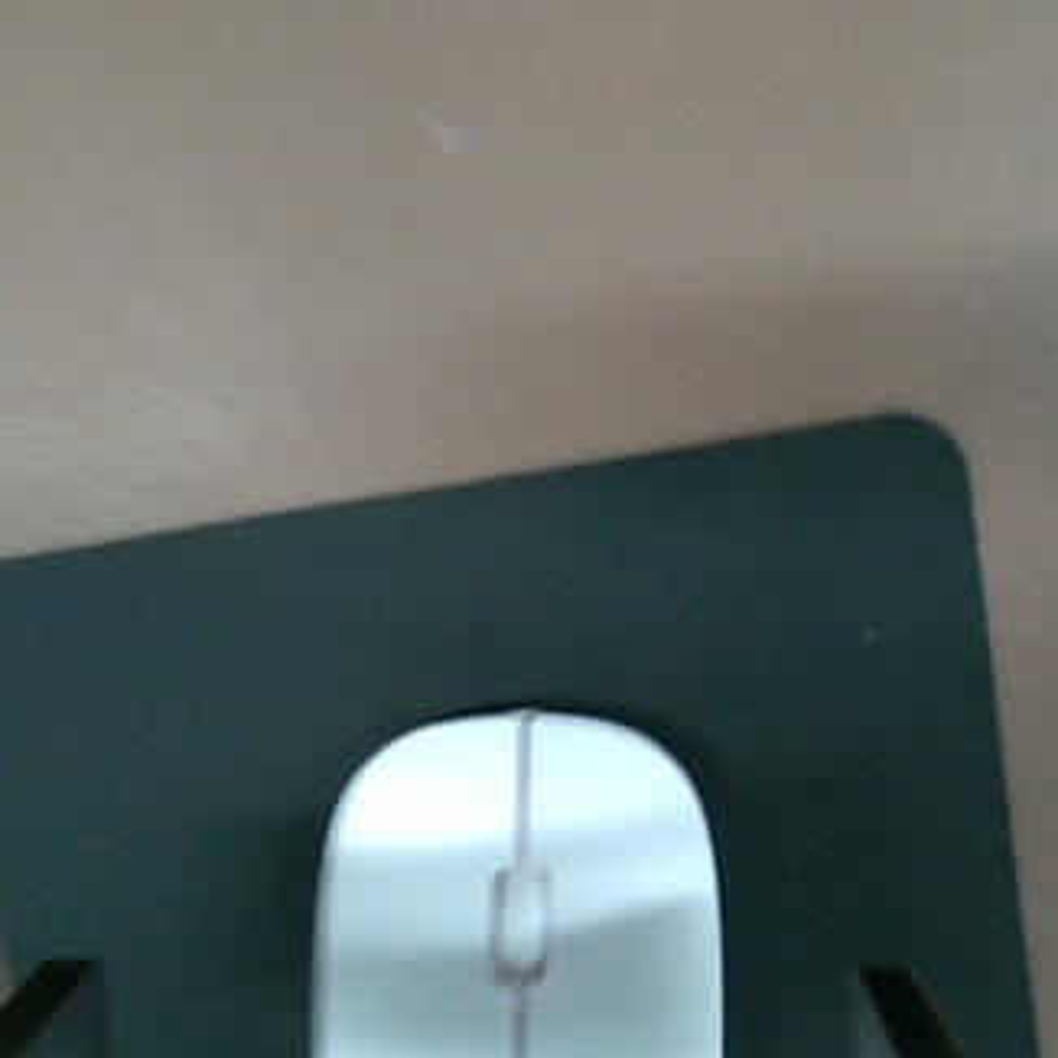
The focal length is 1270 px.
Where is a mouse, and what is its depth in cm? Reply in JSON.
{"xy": [515, 1056], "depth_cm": 17.1}
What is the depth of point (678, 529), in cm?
19.1
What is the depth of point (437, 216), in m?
0.187
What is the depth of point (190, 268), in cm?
18.8
